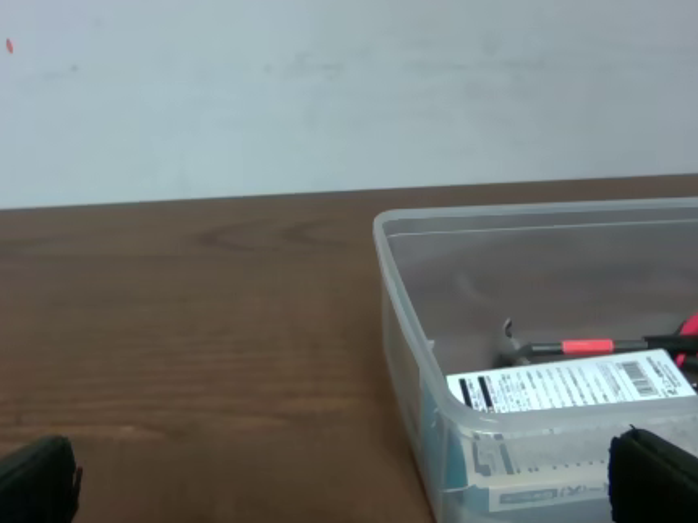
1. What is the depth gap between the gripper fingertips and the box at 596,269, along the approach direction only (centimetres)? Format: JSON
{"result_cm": 28.5}
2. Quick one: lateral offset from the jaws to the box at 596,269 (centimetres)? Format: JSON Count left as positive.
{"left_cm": -18.6}
